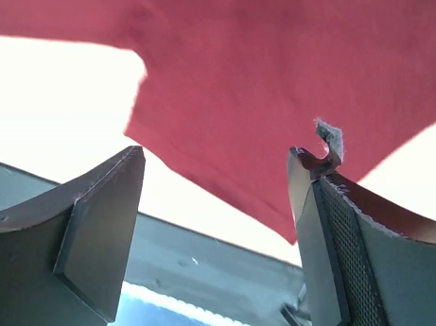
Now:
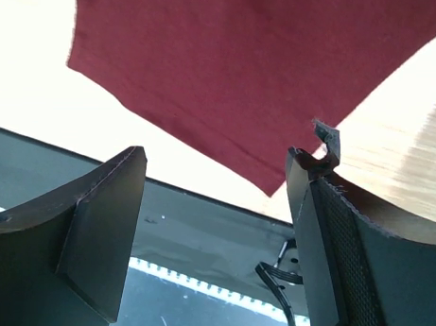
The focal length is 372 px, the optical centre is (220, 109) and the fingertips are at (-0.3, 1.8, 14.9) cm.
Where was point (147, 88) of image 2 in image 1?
[189, 154]
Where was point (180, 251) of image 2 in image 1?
[207, 291]
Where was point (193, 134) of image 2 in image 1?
[229, 193]
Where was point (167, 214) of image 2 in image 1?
[198, 257]
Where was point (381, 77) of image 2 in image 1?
[387, 151]
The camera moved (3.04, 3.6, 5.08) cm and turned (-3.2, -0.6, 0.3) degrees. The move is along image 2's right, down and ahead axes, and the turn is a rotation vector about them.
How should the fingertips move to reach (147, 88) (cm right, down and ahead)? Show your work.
Same point in image 1: (189, 154)
Lens distortion: small
With the camera's turn undone = (189, 154) rotated by (3.2, 0.6, -0.3) degrees = (193, 133)
Shift in x = 193 - 147 = 46 px
Pixels from centre = 193 - 220 = -27 px
Depth = (focal length * move right - pixels from centre * move ahead) / shift = (372 * 3.04 - (-27) * 5.08) / 46 = (1130.88 - (-137.16)) / 46 = 1268.04 / 46 = 27.6 cm
Right of the camera = (x - centre x) * depth / focal length = (147 - 220) * 27.6 / 372 = -5.4 cm
Down from the camera = (y - centre y) * depth / focal length = (88 - 109) * 27.6 / 372 = -1.6 cm
From the fingertips = (right, down, depth) - fingertips = (-5.4, -1.6, 27.6) - (-0.3, 1.8, 14.9) = (-5.1, -3.4, 12.7) cm
Would the fingertips close on that exact spot? no
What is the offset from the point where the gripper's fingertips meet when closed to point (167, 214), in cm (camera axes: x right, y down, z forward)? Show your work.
Same point in image 1: (198, 257)
Lens distortion: small
With the camera's turn undone = (198, 257) rotated by (3.2, 0.6, -0.3) degrees = (203, 233)
Shift in x = 203 - 167 = 36 px
Pixels from centre = 203 - 220 = -17 px
Depth = (focal length * move right - pixels from centre * move ahead) / shift = (372 * 3.04 - (-17) * 5.08) / 36 = (1130.88 - (-86.36)) / 36 = 1217.24 / 36 = 33.8 cm
Right of the camera = (x - centre x) * depth / focal length = (167 - 220) * 33.8 / 372 = -4.8 cm
Down from the camera = (y - centre y) * depth / focal length = (214 - 109) * 33.8 / 372 = 9.5 cm
From the fingertips = (right, down, depth) - fingertips = (-4.8, 9.5, 33.8) - (-0.3, 1.8, 14.9) = (-4.5, 7.7, 18.9) cm
Would the fingertips close on that exact spot? no
